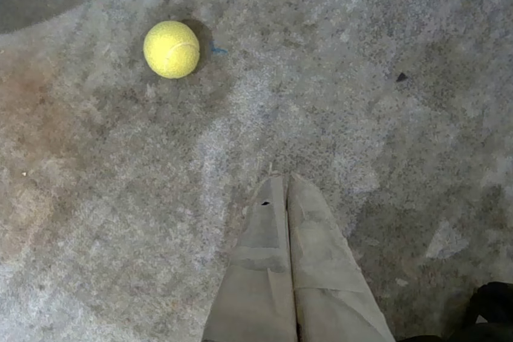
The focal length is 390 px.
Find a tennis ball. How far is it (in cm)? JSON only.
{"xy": [170, 48], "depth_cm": 45.2}
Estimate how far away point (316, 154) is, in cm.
52.7
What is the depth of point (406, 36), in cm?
49.9
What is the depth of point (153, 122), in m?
0.524
